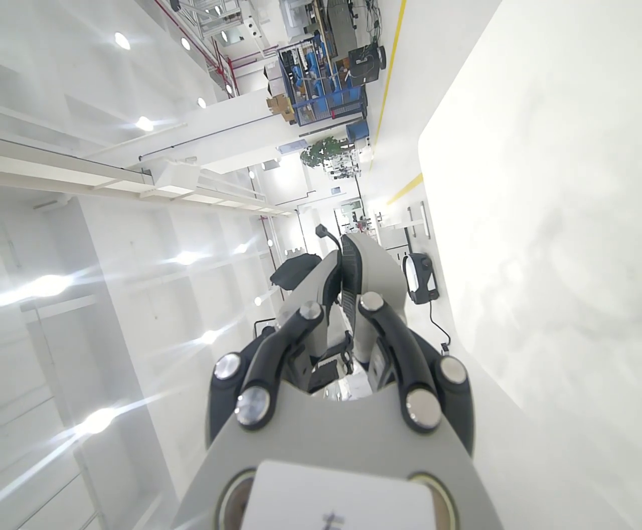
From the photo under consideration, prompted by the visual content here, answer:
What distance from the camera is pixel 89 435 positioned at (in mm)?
2946

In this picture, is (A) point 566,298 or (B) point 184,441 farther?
(B) point 184,441

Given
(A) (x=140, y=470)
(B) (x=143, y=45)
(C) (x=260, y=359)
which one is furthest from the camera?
(B) (x=143, y=45)

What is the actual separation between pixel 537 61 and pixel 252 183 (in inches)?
321.14

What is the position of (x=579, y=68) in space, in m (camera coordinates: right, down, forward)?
(0.200, -0.150, 0.185)

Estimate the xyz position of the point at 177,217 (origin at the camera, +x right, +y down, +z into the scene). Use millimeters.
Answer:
(-3569, -679, 4901)

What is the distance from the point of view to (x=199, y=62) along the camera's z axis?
18.963ft

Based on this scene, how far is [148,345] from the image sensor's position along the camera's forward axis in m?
3.746

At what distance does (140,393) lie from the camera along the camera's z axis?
11.371ft

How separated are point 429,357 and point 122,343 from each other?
500.2 cm

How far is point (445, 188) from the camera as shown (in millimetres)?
495

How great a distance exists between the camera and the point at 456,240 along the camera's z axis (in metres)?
0.499

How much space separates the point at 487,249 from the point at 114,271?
16.605 feet

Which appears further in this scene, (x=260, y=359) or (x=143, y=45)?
(x=143, y=45)

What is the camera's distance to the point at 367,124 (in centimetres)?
480.7

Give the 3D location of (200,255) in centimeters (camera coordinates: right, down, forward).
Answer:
(-325.4, 17.9, 518.2)

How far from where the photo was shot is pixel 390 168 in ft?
12.495

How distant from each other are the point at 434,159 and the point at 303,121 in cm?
471.6

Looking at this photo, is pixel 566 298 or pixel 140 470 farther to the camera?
pixel 140 470

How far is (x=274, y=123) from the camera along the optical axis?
15.140 feet

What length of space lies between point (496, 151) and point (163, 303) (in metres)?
5.325

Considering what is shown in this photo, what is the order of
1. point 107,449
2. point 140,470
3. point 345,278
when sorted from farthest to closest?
point 140,470
point 107,449
point 345,278

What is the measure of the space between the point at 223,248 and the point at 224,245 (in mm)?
106
